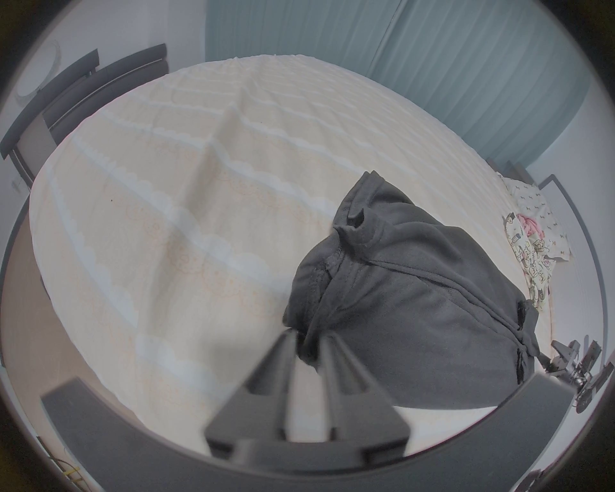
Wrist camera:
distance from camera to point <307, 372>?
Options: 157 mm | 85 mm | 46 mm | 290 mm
85 mm
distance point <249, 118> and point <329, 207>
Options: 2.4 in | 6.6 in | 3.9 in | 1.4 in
6.6 in
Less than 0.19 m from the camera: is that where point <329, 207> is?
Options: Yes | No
Yes
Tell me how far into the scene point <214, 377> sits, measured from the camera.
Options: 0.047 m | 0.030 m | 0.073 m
0.073 m
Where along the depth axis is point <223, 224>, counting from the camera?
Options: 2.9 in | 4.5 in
4.5 in
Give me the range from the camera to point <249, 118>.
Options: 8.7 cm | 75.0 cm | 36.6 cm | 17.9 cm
17.9 cm
